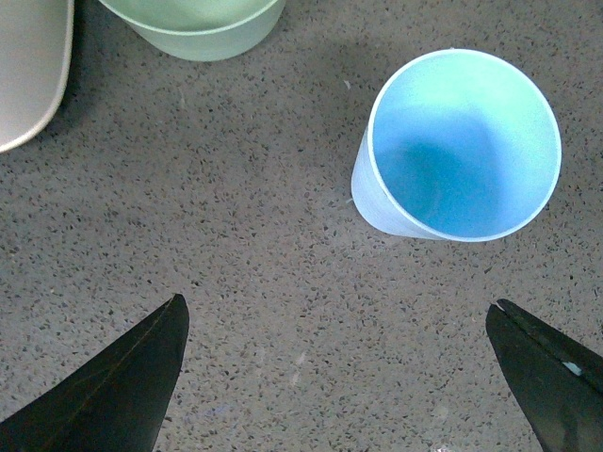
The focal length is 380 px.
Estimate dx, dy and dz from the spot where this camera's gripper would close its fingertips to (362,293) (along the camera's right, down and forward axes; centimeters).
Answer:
(2.6, 1.4, 11.5)

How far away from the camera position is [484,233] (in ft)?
0.475

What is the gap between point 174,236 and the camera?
212 millimetres

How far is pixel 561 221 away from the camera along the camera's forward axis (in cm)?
23.1

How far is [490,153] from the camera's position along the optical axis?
0.573 ft

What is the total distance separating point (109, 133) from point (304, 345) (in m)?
0.165

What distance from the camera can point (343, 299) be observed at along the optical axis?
21.5 cm

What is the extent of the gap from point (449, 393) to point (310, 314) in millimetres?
92

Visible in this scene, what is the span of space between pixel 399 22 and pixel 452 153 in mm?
104

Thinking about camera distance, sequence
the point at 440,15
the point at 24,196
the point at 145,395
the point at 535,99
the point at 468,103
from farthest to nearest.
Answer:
the point at 440,15 > the point at 24,196 > the point at 468,103 > the point at 535,99 > the point at 145,395

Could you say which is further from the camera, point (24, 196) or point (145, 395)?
point (24, 196)

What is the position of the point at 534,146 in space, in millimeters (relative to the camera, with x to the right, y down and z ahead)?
(96, -35, 153)

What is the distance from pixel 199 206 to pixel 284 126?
0.227 ft

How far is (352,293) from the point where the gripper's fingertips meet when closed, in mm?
117

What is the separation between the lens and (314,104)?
0.752ft

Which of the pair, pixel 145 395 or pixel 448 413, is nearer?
pixel 145 395

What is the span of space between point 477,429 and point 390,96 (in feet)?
0.617

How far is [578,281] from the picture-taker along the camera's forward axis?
0.740 feet

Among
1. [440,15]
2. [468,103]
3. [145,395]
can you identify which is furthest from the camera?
[440,15]

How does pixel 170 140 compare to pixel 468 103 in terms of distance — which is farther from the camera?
pixel 170 140

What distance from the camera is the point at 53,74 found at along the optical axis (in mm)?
189

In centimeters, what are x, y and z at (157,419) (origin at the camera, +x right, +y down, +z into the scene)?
(-3.3, 4.3, 8.5)

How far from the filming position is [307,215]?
22.0 cm

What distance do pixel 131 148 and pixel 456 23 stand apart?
0.222 m

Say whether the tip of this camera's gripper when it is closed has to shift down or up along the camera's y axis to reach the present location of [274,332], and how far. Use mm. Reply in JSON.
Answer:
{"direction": "down", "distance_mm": 35}

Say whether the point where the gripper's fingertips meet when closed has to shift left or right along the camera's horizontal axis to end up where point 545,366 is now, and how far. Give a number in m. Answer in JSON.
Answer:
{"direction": "right", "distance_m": 0.043}

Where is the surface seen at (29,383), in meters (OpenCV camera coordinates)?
(-0.143, 0.080, 0.196)
